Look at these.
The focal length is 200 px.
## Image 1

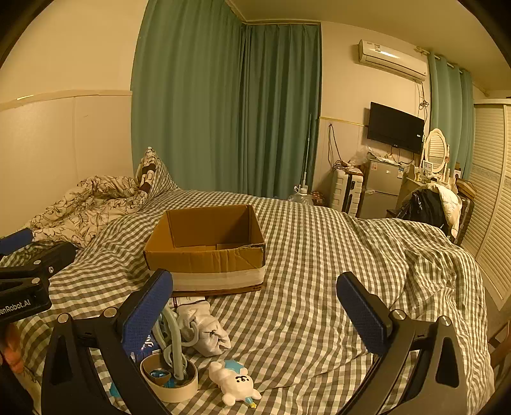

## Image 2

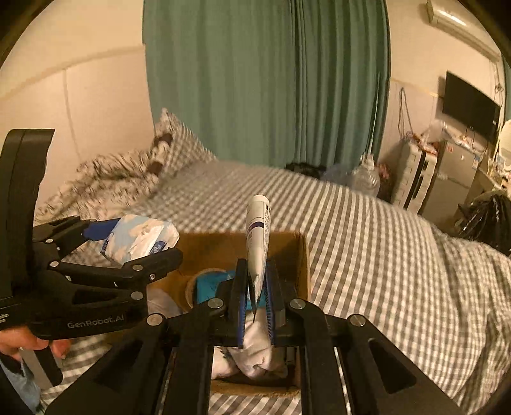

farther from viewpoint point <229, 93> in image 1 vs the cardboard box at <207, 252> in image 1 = Point <229, 93> in image 1
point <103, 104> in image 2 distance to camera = 17.3 inches
